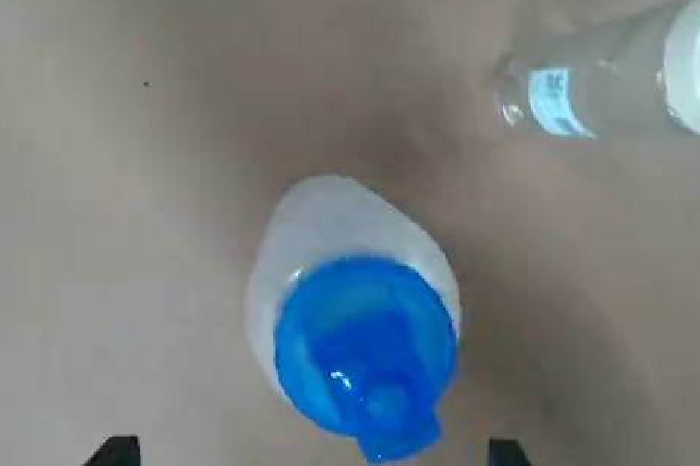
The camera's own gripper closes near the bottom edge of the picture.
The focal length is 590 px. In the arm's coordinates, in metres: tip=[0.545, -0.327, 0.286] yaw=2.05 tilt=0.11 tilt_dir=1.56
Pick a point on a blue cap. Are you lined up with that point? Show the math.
Blue cap: pixel (365, 331)
Spot straight below the gripper: (313, 393)
Error right in the image ~ 0.016 m
Error up in the image ~ 0.021 m
Image right, in the arm's axes = (cos(yaw), sin(yaw)) = (cos(2.05), sin(2.05)) = (-0.461, 0.887)
Image up, in the arm's axes = (-sin(yaw), cos(yaw)) = (-0.887, -0.461)
Move = error right * image right + error up * image up = 0.016 * (-0.461, 0.887) + 0.021 * (-0.887, -0.461) = (-0.026, 0.005) m
Target = tip + move = (0.545, -0.327) + (-0.026, 0.005) = (0.519, -0.322) m
Length of the move = sqrt((-0.026)**2 + 0.005**2) = 0.026 m
Lined up (within 0.02 m)? 0.026 >= 0.02, so no
